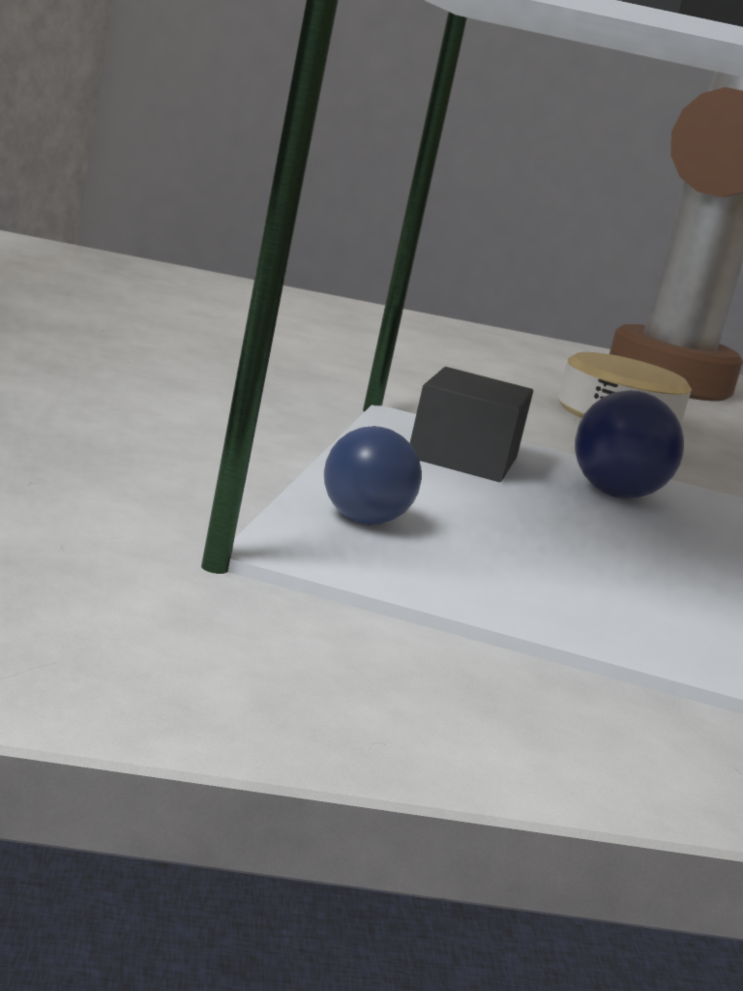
camera to the block at column 470, row 423 distance pls
(Unit: centimeters) Answer in JSON.
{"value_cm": 72.8}

depth from camera for the ball at column 372, row 475
(Unit: centimeters) Answer in JSON.
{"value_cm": 60.0}

What's the depth of the surface at column 672, row 461 in this frame (centimeters)? Answer in JSON.
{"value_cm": 73.0}

Compute the depth of the surface at column 423, row 525 in camera coordinates. (Unit: centimeters) Answer in JSON.
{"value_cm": 63.9}

Determine the distance from the block at column 470, row 423 to the surface at column 228, row 104. (Unit: centimeters) Answer in JSON.
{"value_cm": 417.6}

More than 260 centimeters between the camera and the surface at column 601, row 336? Answer in JSON.
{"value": true}

Given the surface at column 135, row 593 and the surface at column 691, row 211, return the one farther from the camera. Answer in JSON.
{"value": "surface at column 691, row 211"}

